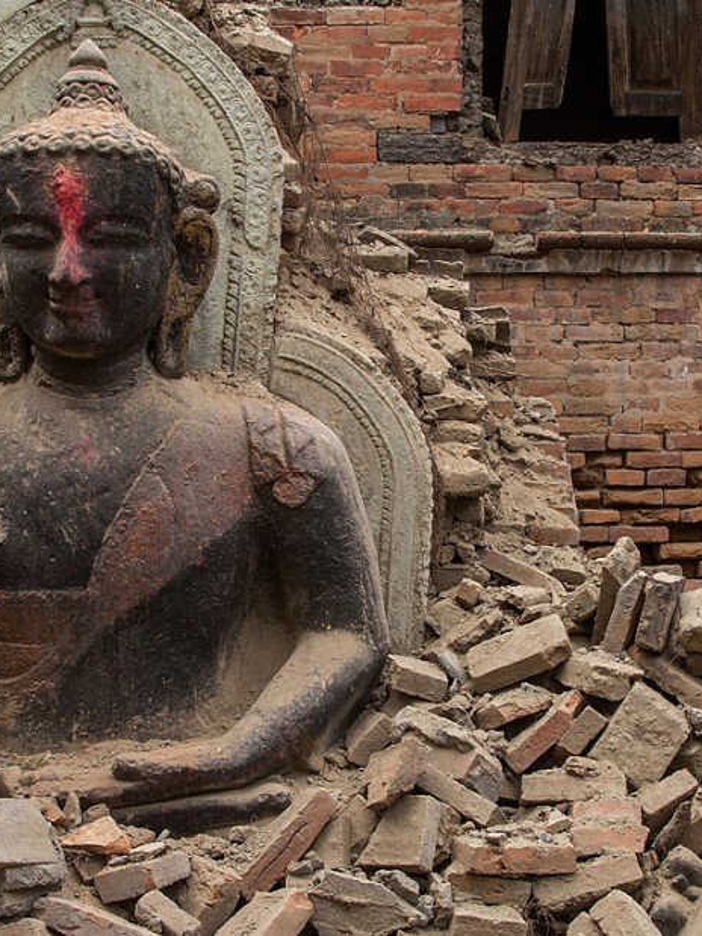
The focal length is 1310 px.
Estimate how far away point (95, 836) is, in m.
2.678
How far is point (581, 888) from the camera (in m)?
2.893
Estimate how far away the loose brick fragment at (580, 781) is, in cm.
317.2
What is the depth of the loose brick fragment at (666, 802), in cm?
319.5
